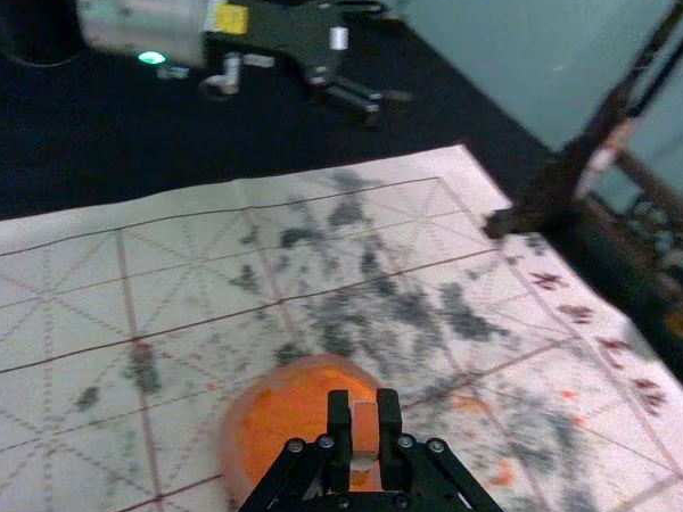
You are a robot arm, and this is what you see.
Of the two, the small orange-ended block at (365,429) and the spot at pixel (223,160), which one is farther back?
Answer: The spot at pixel (223,160), by depth.
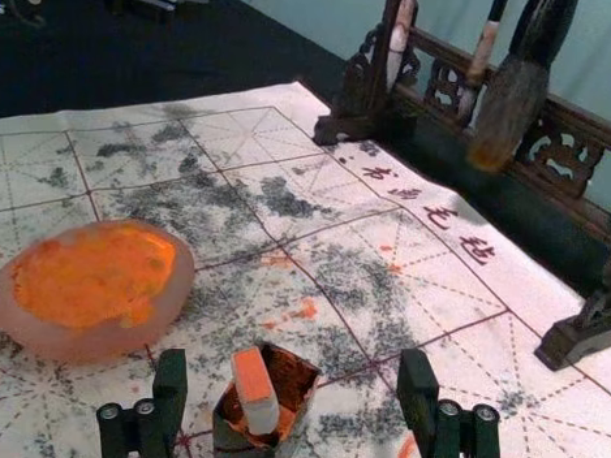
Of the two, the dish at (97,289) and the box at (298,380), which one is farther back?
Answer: The dish, by depth.
